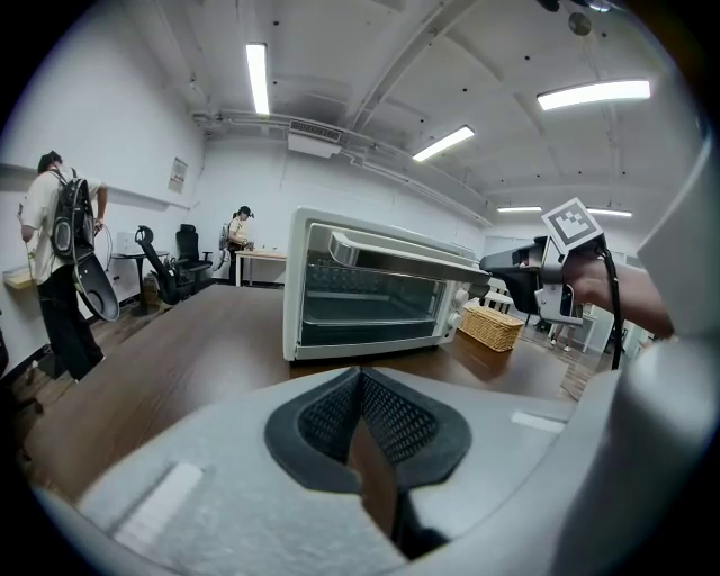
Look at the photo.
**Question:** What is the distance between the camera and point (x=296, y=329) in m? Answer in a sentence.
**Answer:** Point (x=296, y=329) appears at a camera distance of 0.26 m.

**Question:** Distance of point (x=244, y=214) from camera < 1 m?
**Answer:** No.

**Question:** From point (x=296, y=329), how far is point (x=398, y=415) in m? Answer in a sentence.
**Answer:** The distance from point (x=296, y=329) to point (x=398, y=415) is 0.22 m.

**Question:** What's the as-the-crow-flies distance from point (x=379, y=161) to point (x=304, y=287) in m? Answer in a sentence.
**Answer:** A string stretched from point (x=379, y=161) to point (x=304, y=287) would measure 4.17 m.

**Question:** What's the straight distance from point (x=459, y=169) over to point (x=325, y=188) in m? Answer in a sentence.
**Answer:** The actual distance between point (x=459, y=169) and point (x=325, y=188) is close to 3.33 m.

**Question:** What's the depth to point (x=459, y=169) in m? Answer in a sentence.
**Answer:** Point (x=459, y=169) is at a depth of 3.39 m.

